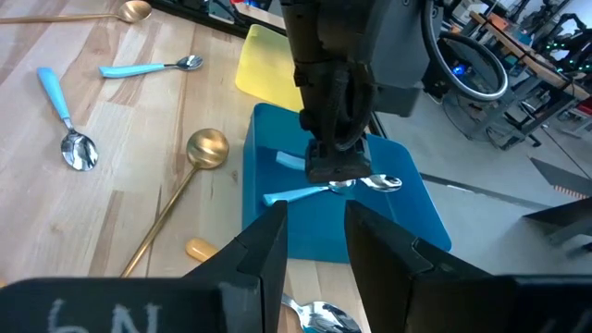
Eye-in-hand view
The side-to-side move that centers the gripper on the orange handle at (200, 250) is 0.10 meters left.
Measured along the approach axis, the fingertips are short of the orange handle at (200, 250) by 0.15 meters.
